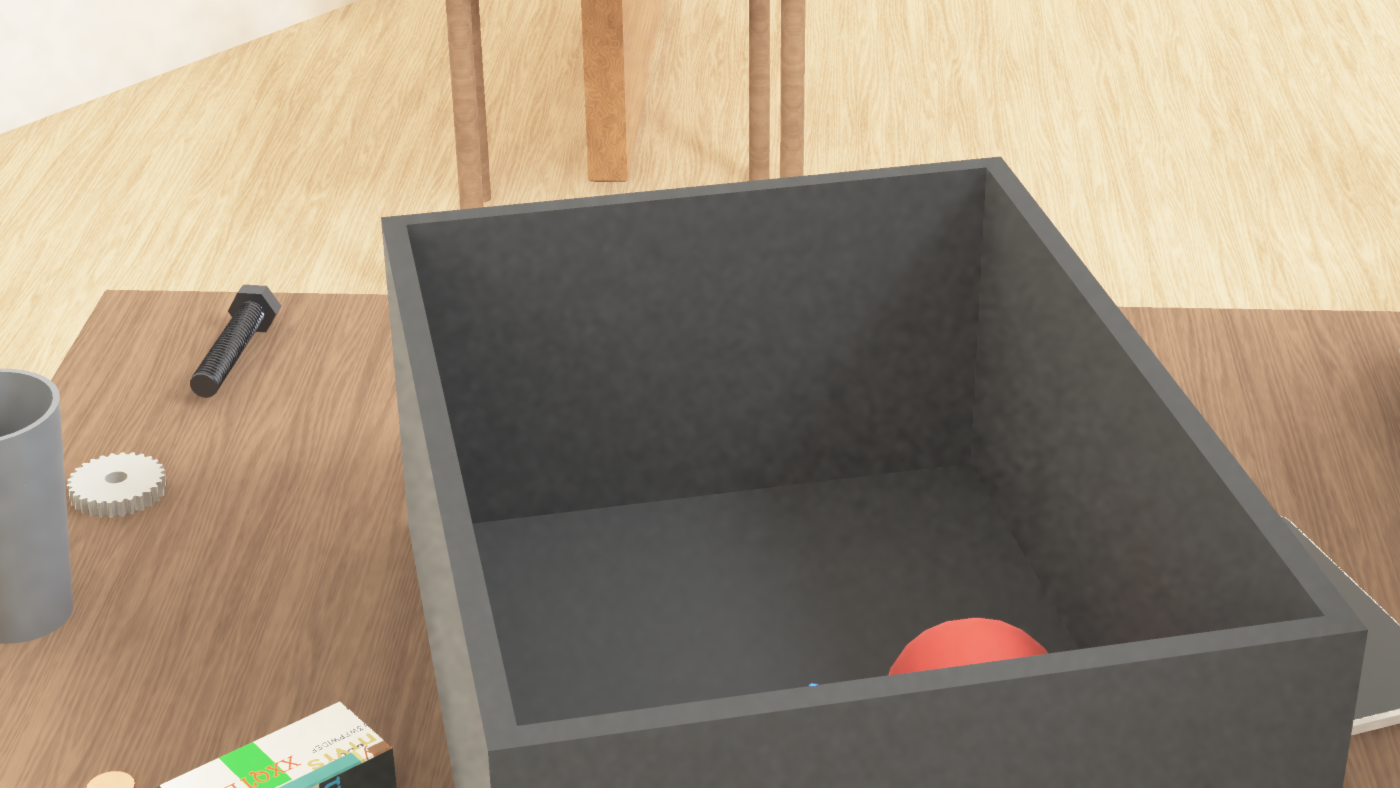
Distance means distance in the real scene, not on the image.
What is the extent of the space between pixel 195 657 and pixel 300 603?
6.0cm

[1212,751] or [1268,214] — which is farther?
[1268,214]

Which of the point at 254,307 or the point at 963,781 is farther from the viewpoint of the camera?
the point at 254,307

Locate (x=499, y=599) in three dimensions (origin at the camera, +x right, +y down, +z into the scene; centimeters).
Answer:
(-9.5, 9.7, 110.1)

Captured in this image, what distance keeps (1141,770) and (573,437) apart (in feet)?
1.380

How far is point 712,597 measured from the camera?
110.1 cm

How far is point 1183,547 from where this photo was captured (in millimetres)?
920

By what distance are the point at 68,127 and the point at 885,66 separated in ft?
3.998

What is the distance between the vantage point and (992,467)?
116.4cm

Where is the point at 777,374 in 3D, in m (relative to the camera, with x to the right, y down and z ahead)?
(0.038, -0.010, 1.152)

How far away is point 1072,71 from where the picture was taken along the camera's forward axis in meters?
3.528

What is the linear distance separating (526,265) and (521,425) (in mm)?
87

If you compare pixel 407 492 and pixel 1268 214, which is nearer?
pixel 407 492

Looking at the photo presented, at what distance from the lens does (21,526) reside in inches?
41.23

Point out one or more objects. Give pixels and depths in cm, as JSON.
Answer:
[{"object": "bolt", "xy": [235, 337], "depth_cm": 129.8}]

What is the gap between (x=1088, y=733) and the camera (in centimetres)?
78.7

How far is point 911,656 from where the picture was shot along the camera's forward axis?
942mm

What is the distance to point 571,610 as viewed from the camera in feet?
3.586
